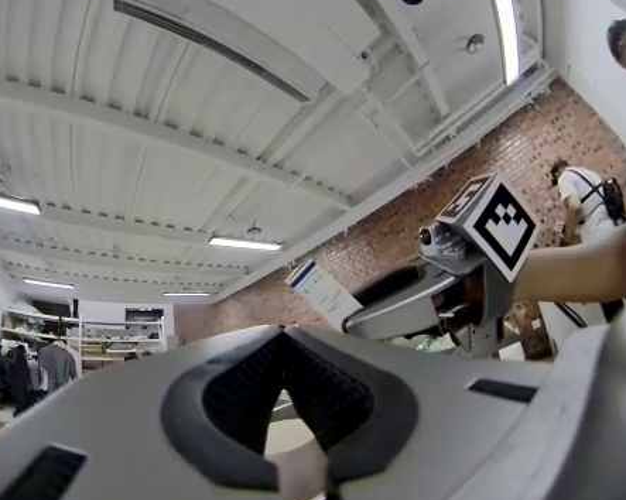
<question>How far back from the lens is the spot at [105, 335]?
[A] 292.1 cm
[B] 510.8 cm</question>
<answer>[A] 292.1 cm</answer>
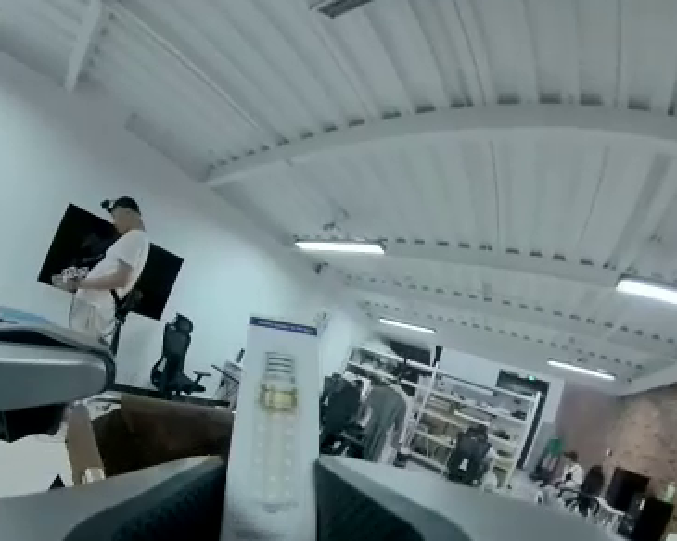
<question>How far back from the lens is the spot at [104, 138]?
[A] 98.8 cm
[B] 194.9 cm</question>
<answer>[B] 194.9 cm</answer>
